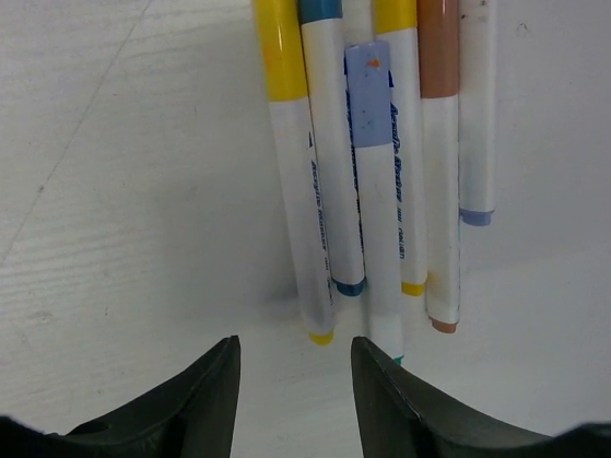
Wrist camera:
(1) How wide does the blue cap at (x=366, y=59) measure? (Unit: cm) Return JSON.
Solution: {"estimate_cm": 1.2}
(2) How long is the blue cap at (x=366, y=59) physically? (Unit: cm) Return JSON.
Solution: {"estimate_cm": 3.0}
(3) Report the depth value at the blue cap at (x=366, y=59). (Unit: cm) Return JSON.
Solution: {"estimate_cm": 12.9}
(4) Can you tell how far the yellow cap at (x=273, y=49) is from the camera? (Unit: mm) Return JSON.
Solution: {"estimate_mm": 126}
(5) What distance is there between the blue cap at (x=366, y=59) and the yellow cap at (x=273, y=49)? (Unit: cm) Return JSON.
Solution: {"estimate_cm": 2.8}
